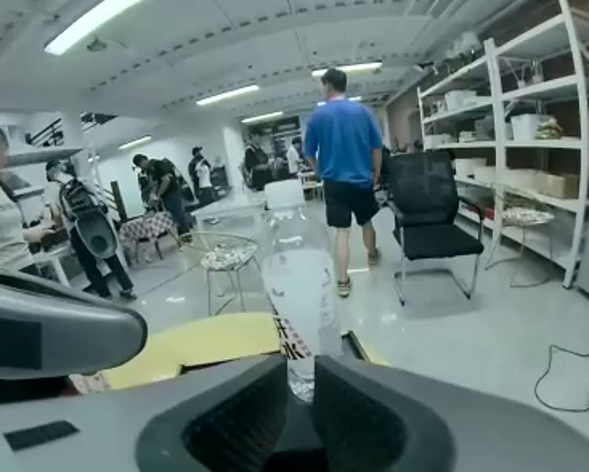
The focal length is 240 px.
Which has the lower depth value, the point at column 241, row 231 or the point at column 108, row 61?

The point at column 241, row 231.

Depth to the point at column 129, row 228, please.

Approximately 10.4ft.

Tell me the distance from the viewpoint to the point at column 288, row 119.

Approximately 15.4ft.

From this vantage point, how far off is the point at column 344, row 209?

Approximately 5.8ft.

